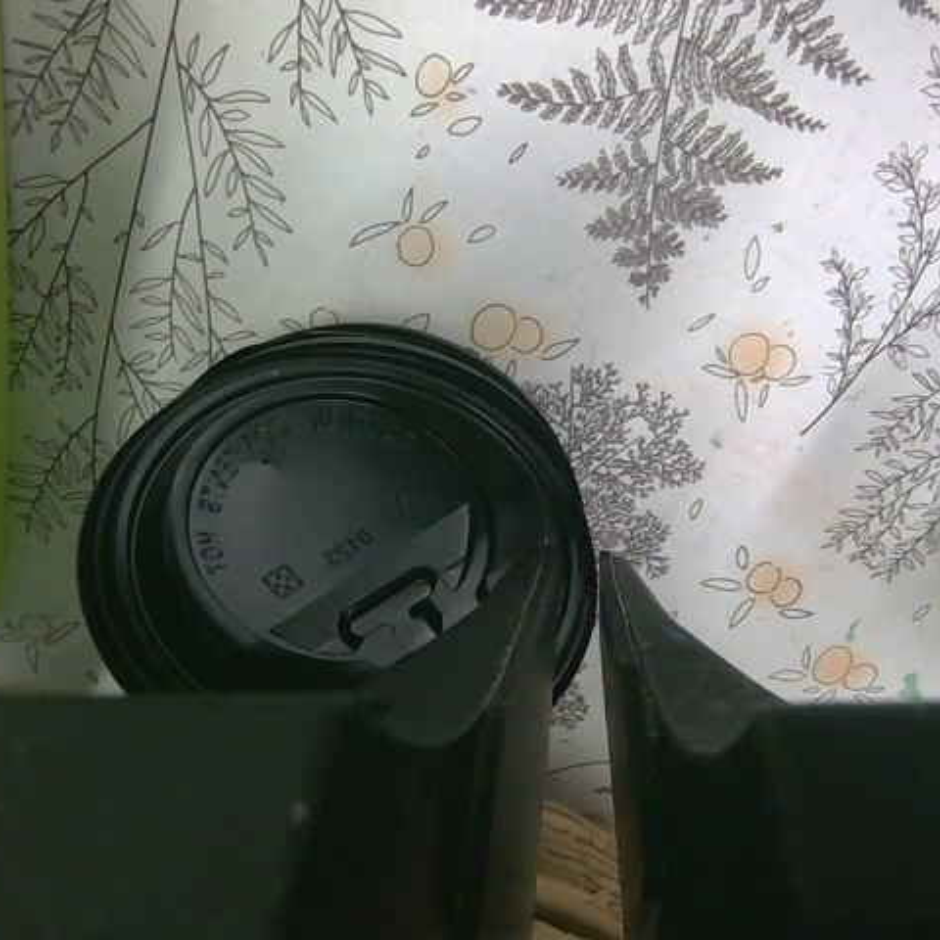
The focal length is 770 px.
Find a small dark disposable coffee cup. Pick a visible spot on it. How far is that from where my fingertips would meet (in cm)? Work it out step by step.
Where the fingertips would meet: at (576, 570), depth ≈ 14.9 cm
Small dark disposable coffee cup: at (331, 500), depth ≈ 15.6 cm
Forward = object depth - fingertip depth = 15.6 - 14.9 = 0.7 cm
Right of the fingertips ≈ -5.0 cm
Down from the fingertips ≈ -1.3 cm
Total distance = √(forward² + right² + down²) = √(0.7² + (-5.0)² + (-1.3)²) = 5.2 cm
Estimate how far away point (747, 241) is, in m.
0.172
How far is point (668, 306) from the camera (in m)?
0.176
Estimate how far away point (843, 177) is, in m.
0.168
